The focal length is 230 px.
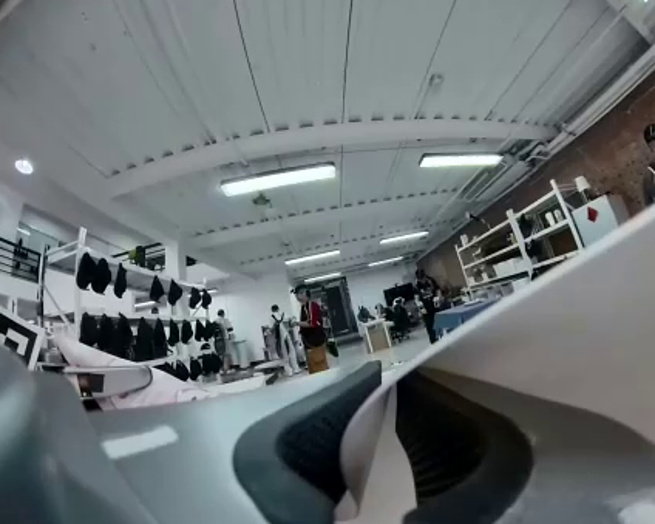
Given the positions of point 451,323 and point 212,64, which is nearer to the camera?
point 212,64

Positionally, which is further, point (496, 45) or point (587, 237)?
point (587, 237)

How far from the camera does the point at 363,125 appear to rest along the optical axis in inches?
81.82

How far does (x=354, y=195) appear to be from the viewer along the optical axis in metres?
3.564

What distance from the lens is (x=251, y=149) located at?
2081 mm

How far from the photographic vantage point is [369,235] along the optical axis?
16.704ft

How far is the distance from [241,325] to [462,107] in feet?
19.209

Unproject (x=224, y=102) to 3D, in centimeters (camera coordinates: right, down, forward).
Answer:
(-90.8, -127.2, 169.9)

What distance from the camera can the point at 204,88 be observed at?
153.4 cm

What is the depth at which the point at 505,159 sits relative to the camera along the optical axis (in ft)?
8.677

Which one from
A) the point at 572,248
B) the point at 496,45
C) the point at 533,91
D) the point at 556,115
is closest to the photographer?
the point at 496,45

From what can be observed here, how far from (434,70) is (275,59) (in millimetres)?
1315

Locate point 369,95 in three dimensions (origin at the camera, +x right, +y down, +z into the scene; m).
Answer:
(0.310, -1.489, 1.781)

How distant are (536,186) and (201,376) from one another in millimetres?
5413

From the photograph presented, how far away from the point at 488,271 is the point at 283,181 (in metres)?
3.903

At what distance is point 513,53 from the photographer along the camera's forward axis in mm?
1177

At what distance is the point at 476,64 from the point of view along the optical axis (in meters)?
1.374

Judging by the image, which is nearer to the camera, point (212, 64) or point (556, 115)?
point (212, 64)

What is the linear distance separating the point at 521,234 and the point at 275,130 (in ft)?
11.640

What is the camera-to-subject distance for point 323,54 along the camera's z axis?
4.563 ft

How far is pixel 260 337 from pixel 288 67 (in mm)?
5310

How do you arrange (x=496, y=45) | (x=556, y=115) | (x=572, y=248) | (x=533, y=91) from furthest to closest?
(x=572, y=248), (x=556, y=115), (x=533, y=91), (x=496, y=45)

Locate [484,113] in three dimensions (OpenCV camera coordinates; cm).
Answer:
(169.3, -171.9, 195.1)
